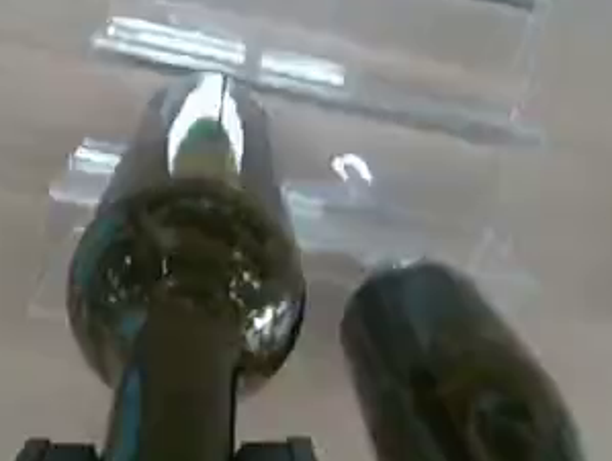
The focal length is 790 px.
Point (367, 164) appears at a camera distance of 59 cm.
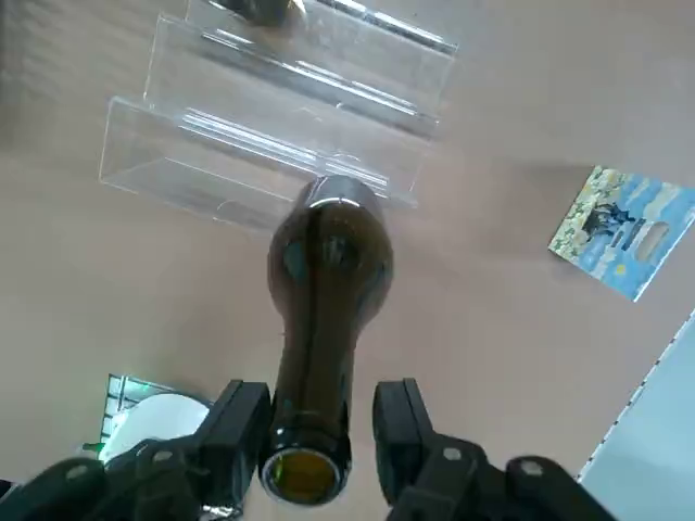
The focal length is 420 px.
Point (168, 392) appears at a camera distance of 64 cm.
